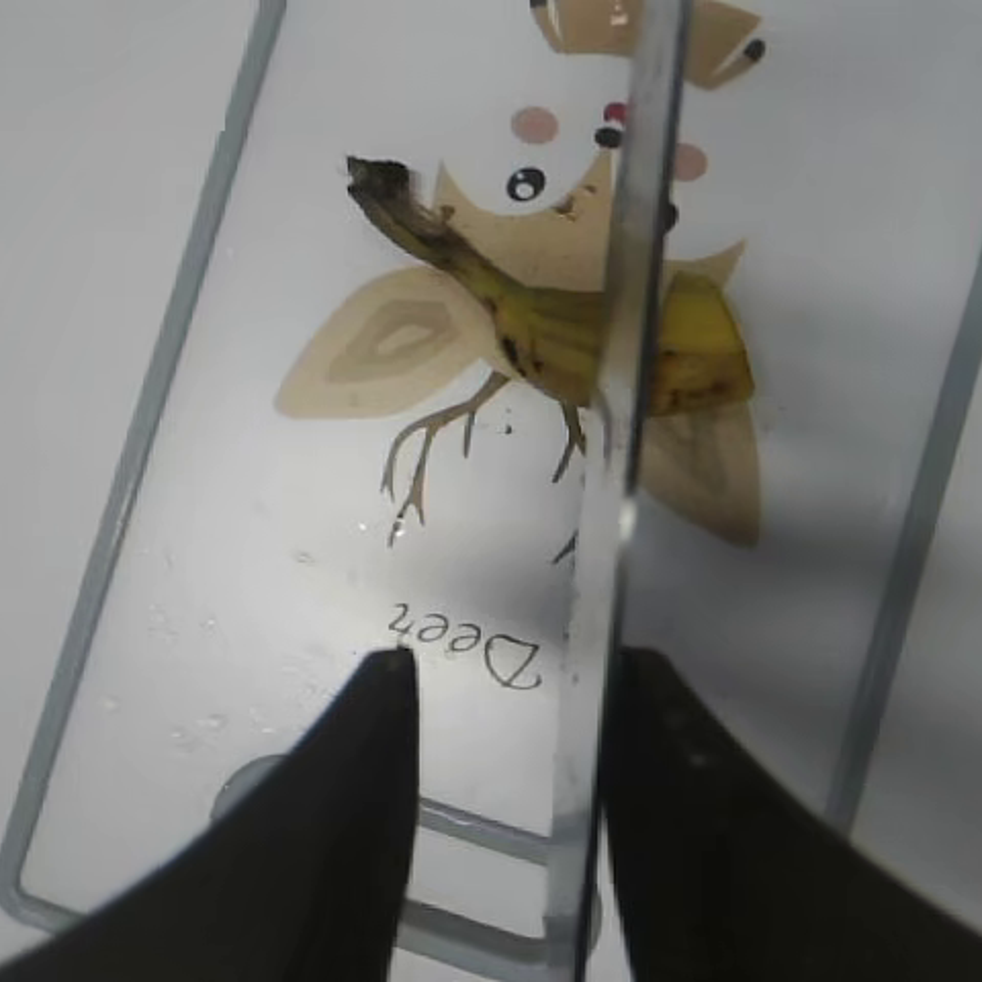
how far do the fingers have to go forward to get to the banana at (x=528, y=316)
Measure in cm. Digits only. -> 14.9
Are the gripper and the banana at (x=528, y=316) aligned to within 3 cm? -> Yes
